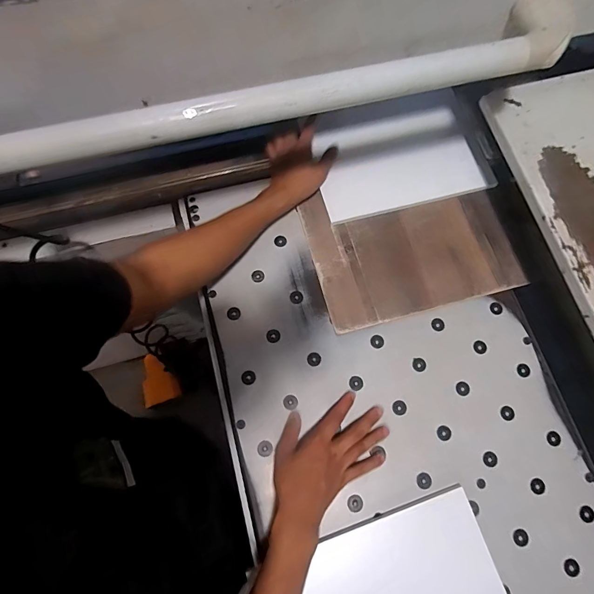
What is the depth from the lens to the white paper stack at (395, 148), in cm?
63.5
